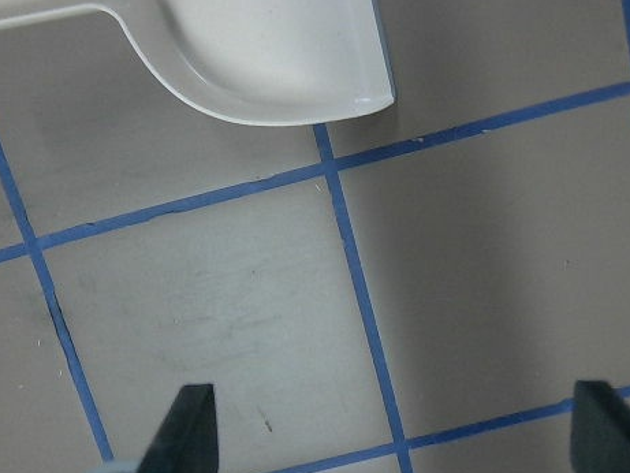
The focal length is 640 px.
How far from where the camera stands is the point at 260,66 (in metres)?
0.468

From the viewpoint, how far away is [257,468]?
538 millimetres

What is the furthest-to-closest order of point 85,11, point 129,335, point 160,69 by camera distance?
point 129,335 > point 160,69 > point 85,11

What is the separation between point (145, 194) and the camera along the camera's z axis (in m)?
0.495

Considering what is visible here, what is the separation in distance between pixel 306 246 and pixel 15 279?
0.230 metres

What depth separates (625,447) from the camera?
0.119m

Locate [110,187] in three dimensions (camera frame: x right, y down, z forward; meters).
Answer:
(-0.156, -0.037, 0.495)

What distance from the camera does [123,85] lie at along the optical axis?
0.480m

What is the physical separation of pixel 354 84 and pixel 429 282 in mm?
163

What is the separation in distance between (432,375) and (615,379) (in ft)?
0.491

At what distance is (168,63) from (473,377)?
1.108 ft

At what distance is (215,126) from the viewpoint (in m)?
0.483

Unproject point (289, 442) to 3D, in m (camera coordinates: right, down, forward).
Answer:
(-0.021, 0.171, 0.532)

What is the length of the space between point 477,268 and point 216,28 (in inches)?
10.49

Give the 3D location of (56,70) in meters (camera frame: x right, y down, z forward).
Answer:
(-0.189, -0.122, 0.480)

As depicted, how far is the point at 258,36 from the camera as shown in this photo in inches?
18.28

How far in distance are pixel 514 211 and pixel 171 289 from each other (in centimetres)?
27.4

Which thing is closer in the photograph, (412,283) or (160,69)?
(160,69)

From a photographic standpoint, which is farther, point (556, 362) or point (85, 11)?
point (556, 362)

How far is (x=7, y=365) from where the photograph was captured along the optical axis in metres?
0.528

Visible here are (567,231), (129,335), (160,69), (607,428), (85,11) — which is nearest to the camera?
(607,428)

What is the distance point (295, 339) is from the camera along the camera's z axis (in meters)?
0.514

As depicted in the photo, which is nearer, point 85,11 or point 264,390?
point 85,11
